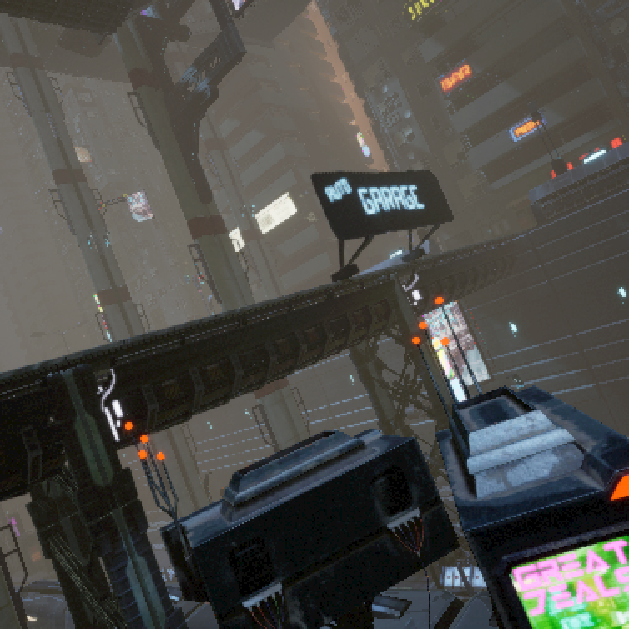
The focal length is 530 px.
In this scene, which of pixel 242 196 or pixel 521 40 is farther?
pixel 242 196

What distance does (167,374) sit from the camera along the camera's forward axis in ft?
40.1

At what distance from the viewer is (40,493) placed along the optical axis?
11.8 meters

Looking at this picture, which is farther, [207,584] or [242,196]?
[242,196]

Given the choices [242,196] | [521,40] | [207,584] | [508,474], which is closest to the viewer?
[508,474]

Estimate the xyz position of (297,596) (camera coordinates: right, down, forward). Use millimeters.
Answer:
(-192, 2749, 5258)

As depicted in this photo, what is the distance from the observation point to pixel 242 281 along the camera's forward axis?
2880 centimetres

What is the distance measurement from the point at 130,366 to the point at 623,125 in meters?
37.0

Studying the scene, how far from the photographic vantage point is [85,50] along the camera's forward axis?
3583 centimetres

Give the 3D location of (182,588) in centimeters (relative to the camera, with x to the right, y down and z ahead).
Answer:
(-145, 295, 570)

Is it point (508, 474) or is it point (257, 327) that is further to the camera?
point (257, 327)

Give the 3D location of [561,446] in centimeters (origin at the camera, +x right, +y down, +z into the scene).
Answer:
(158, 85, 366)

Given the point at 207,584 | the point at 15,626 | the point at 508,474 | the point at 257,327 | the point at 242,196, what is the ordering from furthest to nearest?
1. the point at 242,196
2. the point at 15,626
3. the point at 257,327
4. the point at 207,584
5. the point at 508,474

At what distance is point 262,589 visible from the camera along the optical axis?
16.8 feet

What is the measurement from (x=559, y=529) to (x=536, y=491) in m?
0.29

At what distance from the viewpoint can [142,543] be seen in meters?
10.6

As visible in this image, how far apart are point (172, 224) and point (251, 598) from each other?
253ft

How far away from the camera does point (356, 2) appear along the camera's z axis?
45.3m

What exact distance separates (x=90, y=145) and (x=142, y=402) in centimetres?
7178

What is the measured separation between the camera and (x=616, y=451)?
3.40 metres

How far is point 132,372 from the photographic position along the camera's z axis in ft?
36.1

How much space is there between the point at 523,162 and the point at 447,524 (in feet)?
125

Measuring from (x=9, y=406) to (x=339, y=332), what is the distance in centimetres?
1049
